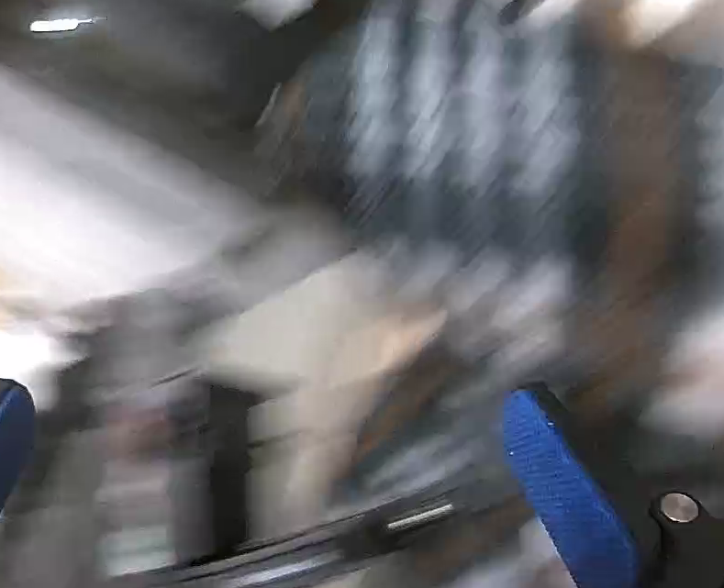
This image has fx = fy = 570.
Which of the spot at pixel (89,83) and the spot at pixel (593,499) is at the greater distance from the camera?
=> I think the spot at pixel (89,83).
Tell which is farther away: the spot at pixel (602,504) or the spot at pixel (74,34).
=> Probably the spot at pixel (74,34).
Is the spot at pixel (32,196) set back farther from the camera than the spot at pixel (215,74)? Write 1 for yes and 0 for no.
=> 1
If I'm looking through this camera, how far away is the spot at pixel (167,6) (meters)?
=> Depth: 1.72 m.
